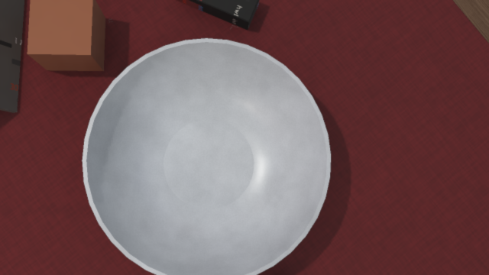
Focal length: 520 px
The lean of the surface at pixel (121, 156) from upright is 44 degrees.
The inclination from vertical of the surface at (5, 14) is 27 degrees.
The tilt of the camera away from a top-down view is 8 degrees.
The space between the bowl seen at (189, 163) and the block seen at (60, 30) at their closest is 30 mm.
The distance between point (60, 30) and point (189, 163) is 146 mm.
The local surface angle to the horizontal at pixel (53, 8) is 0 degrees.
